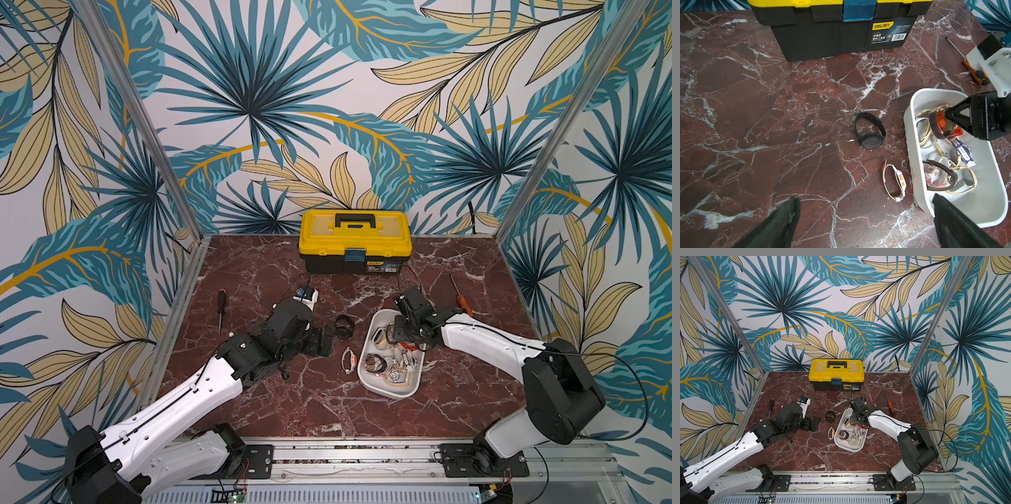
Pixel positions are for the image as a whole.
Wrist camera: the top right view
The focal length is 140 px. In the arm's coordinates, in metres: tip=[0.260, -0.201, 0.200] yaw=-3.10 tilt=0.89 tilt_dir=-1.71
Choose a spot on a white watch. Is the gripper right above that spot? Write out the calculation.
White watch: pixel (895, 182)
Going straight down, the gripper lands at: (845, 192)
Gap right in the picture ~ 0.103 m
Gap up in the picture ~ 0.017 m
Picture right, in the arm's axes = (cos(yaw), sin(yaw)) = (cos(-3.10), sin(-3.10)) = (-0.999, -0.042)
Picture up, in the arm's axes = (-sin(yaw), cos(yaw)) = (0.042, -0.999)
Move = gap right * picture right + gap up * picture up = 0.103 * (-0.999, -0.042) + 0.017 * (0.042, -0.999) = (-0.102, -0.021) m
New position = tip + move = (0.260, -0.201) + (-0.102, -0.021) = (0.158, -0.222) m
Length of the move = sqrt((-0.102)**2 + (-0.021)**2) = 0.104 m
Lined up (within 0.02 m)? 0.104 >= 0.02, so no
